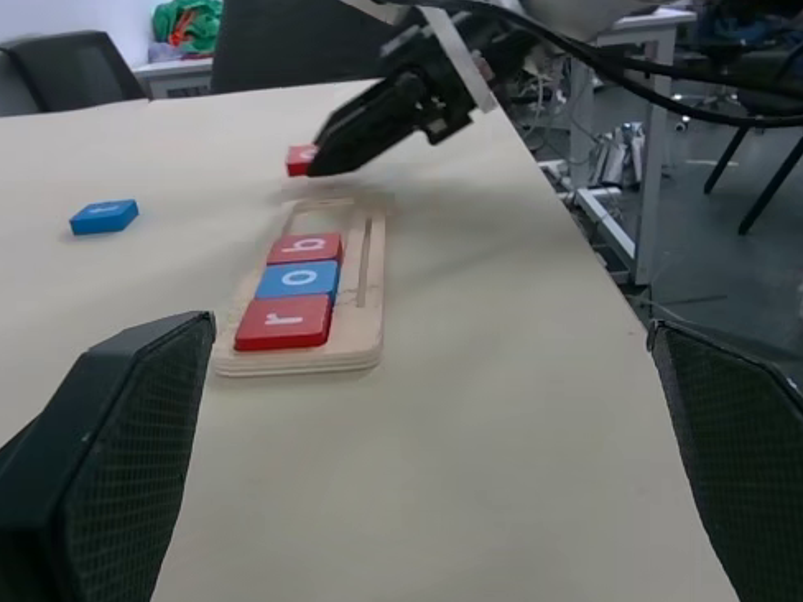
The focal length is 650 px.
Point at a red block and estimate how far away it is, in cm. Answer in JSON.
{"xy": [290, 323], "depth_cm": 24.0}
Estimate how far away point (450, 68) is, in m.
0.34
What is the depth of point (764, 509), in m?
0.07
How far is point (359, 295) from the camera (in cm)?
26.7
